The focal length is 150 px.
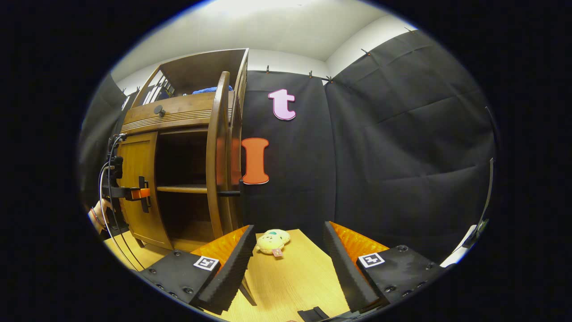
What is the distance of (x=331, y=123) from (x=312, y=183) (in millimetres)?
568

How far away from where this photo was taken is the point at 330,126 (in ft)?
3.533

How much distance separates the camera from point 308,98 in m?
1.079

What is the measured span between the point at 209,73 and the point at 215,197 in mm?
998

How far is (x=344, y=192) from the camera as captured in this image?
0.948 meters

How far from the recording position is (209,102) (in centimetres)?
41.4

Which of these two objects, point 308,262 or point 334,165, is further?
point 334,165

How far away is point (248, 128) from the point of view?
94.0 centimetres

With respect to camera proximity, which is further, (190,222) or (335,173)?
(335,173)

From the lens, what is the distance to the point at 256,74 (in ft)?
3.322

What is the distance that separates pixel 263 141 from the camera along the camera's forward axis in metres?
0.961

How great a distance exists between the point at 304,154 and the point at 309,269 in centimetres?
81.3

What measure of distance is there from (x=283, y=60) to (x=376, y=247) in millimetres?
2780

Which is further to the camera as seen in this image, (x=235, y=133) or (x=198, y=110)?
(x=235, y=133)

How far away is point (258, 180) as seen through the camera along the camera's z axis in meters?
0.939

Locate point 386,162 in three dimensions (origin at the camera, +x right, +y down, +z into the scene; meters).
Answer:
(0.552, -0.014, 0.663)

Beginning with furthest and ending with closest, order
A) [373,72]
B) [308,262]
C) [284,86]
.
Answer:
[284,86]
[373,72]
[308,262]

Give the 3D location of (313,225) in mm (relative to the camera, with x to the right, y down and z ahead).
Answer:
(197, 521, 974)

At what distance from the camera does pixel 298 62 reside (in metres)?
1.945

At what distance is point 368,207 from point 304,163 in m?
0.550

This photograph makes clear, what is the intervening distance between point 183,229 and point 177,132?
0.565 meters

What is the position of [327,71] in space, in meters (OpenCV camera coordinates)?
(0.753, -1.956, 2.063)

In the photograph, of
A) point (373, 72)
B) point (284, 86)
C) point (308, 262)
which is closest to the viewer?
point (308, 262)
